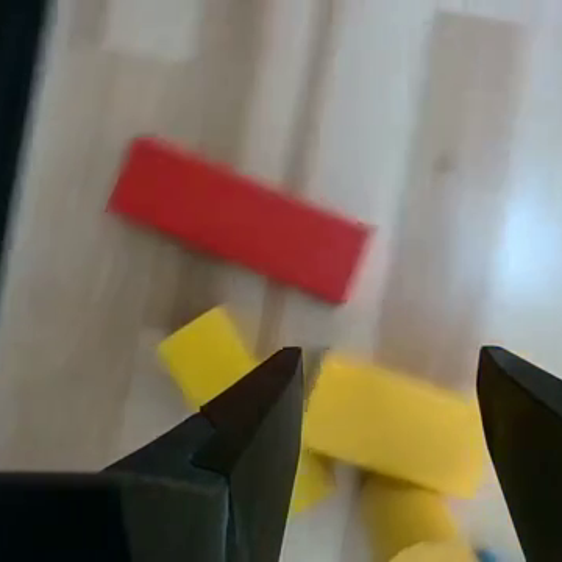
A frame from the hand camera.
**In image pixels, stepping by dx = x of the red block located at column 181, row 194 minus x of the yellow block located at column 389, row 423 moves you which way, left or right?
(A) right
(B) left**
(B)

**Fill the blank with right or left so the sentence is correct for the camera view: 'The gripper is not to the ___ of the red block located at column 181, row 194.'
(A) right
(B) left**
(B)

**After a vertical flip of this frame, where would the yellow block located at column 389, row 423 appear: left or right?
(A) left
(B) right**
(B)

